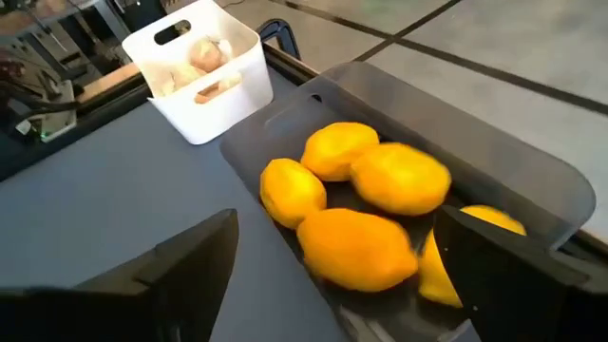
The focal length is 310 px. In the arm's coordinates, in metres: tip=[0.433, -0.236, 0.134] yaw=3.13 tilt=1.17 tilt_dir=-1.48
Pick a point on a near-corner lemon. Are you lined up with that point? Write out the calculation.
Near-corner lemon: at (292, 190)
Where the gripper would land, going straight down: (370, 340)
Gap right in the picture ≈ -0.040 m
Gap up in the picture ≈ 0.094 m
Picture right, in the arm's axes = (cos(yaw), sin(yaw)) = (cos(3.13), sin(3.13)) = (-1.000, 0.012)
Picture up, in the arm's axes = (-sin(yaw), cos(yaw)) = (-0.012, -1.000)
Move = gap right × picture right + gap up × picture up = -0.040 × (-1.000, 0.012) + 0.094 × (-0.012, -1.000) = (0.039, -0.094) m
Goal = tip + move = (0.433, -0.236) + (0.039, -0.094) = (0.472, -0.330) m
Distance to move = √(0.039² + (-0.094)²) = 0.102 m
Lined up (within 0.02 m)? 0.102 ≥ 0.02, so no
